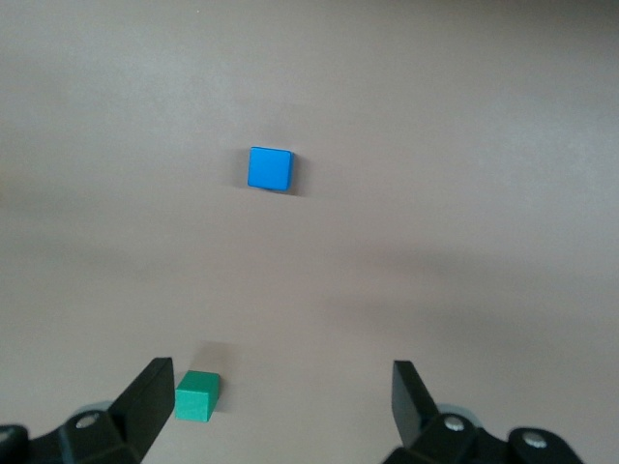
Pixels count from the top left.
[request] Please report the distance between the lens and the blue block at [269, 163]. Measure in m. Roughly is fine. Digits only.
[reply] 0.46
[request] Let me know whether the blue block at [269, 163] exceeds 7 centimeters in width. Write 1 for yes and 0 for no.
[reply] 0
